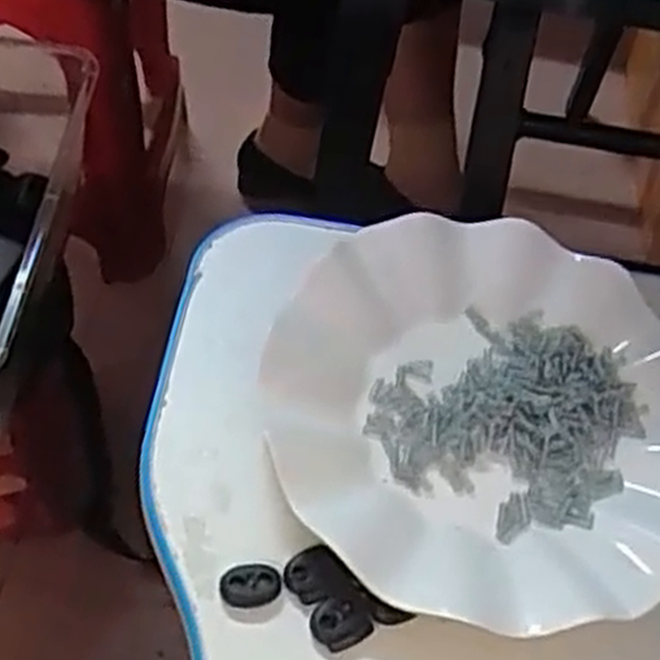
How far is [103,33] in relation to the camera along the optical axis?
0.984 meters

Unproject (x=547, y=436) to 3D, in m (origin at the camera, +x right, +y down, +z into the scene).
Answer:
(0.090, 0.044, 0.414)

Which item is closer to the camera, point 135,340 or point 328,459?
point 328,459

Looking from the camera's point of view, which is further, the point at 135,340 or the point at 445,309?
the point at 135,340

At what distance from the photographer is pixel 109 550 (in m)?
1.033

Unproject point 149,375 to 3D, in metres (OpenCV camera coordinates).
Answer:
(-0.223, 0.055, 1.257)

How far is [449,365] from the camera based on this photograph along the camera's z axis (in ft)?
1.422

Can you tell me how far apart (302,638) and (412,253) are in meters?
0.174

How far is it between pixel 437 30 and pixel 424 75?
0.214 ft

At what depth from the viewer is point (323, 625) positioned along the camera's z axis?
1.198 feet

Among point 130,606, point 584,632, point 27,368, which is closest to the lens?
point 584,632

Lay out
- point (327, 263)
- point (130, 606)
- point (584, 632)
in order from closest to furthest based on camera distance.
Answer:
point (584, 632)
point (327, 263)
point (130, 606)

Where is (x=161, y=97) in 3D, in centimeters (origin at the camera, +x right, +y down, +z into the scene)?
(-22.3, -30.8, 131.4)

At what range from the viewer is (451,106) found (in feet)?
3.360

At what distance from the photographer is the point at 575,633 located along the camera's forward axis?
1.170ft

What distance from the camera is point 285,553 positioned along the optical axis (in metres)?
0.379

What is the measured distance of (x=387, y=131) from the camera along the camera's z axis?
1.081m

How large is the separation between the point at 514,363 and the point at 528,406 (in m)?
0.023

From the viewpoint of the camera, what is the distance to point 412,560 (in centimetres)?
38.0

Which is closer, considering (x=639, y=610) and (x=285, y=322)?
(x=639, y=610)

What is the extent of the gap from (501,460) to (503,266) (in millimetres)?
93

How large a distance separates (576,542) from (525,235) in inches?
5.61

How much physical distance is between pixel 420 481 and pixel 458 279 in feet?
0.324
